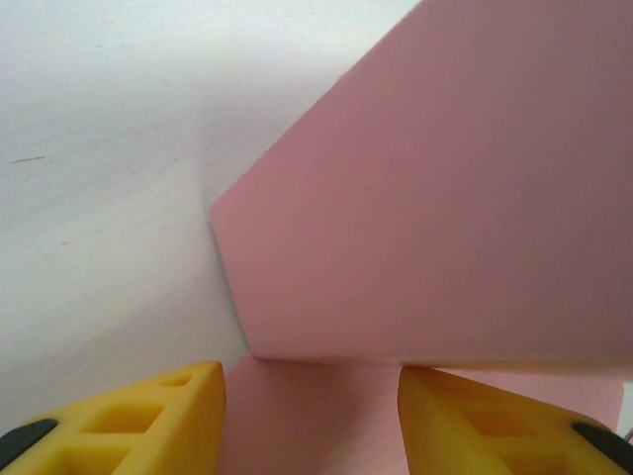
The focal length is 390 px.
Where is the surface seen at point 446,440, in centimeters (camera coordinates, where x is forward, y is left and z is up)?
(6.4, -2.2, -3.4)

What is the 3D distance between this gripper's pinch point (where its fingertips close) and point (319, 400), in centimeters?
2.6

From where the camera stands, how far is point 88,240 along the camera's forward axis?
99 millimetres

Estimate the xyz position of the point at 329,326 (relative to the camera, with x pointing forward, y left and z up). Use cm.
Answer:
(7.8, -0.3, -1.8)

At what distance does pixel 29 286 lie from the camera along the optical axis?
0.089 metres

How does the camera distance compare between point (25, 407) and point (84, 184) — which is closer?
point (25, 407)

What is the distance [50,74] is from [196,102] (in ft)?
0.136

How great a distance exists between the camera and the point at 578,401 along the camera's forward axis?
182 millimetres

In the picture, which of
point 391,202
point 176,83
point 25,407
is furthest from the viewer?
point 176,83

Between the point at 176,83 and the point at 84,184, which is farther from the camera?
the point at 176,83

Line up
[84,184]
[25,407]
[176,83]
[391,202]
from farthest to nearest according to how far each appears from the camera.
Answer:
[176,83] → [84,184] → [25,407] → [391,202]

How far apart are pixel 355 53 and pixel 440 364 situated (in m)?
0.162

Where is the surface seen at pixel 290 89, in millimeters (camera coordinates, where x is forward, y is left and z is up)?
(156, 9, 60)

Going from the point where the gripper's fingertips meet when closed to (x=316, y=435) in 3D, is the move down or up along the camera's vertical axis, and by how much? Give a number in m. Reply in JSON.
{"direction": "down", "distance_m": 0.022}

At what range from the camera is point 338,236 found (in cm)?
7.0

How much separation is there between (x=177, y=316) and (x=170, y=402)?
3.5 centimetres

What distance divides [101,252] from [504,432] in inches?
3.94

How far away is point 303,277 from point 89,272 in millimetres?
56

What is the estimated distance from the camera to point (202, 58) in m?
0.139

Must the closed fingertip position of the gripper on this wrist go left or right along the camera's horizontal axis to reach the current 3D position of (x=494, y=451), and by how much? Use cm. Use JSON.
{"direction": "right", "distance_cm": 2.5}

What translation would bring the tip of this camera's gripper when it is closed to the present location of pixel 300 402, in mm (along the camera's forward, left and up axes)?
(19, 6, -13)

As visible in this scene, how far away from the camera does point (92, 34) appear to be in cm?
12.2

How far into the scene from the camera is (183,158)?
121mm

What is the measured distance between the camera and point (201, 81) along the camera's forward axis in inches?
5.33

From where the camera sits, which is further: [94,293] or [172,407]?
[94,293]

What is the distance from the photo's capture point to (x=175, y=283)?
106 millimetres

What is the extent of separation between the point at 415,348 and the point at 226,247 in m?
0.063
